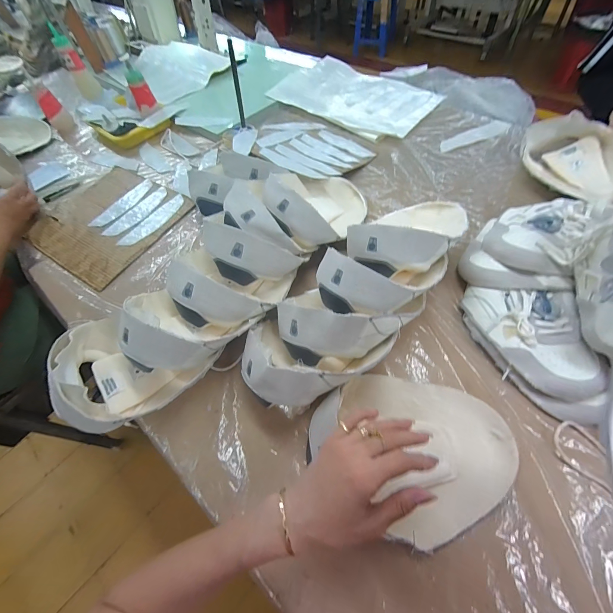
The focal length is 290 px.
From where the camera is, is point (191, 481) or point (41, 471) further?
point (41, 471)

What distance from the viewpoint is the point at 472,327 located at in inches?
17.61

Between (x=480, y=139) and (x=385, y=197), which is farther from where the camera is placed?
(x=480, y=139)

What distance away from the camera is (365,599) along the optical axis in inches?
12.23

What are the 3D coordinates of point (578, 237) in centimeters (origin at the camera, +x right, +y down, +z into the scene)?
(37.0, -9.4, 40.0)

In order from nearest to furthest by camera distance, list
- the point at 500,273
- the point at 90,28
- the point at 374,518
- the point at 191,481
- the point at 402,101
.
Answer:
the point at 374,518 < the point at 191,481 < the point at 500,273 < the point at 402,101 < the point at 90,28

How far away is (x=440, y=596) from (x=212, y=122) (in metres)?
1.039

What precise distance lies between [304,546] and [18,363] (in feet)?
2.386

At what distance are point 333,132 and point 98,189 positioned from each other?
612 mm

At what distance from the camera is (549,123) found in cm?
60.0

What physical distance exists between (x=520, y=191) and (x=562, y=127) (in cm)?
14.6

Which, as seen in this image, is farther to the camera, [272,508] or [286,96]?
[286,96]

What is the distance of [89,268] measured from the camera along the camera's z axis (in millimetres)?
584

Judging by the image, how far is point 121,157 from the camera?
2.603ft

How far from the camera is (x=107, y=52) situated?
1.056 meters

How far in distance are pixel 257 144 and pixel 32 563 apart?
1415 millimetres

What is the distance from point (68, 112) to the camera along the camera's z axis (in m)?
0.889

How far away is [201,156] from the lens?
0.765 m

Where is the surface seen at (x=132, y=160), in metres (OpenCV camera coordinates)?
(-0.463, -0.388, 0.784)

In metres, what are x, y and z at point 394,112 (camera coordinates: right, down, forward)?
(0.242, -0.536, 0.813)

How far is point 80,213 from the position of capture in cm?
67.7

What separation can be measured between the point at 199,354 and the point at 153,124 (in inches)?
30.67

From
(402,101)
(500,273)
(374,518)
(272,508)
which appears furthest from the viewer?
(402,101)
